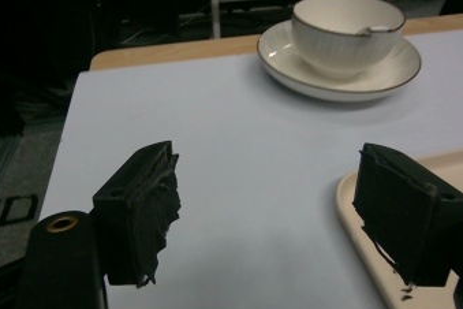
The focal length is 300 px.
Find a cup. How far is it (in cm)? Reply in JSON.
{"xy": [333, 40], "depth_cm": 27.7}
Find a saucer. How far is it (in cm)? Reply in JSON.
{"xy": [380, 81], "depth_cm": 32.7}
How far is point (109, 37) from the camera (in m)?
1.54
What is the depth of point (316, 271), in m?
0.19
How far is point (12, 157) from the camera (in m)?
1.13
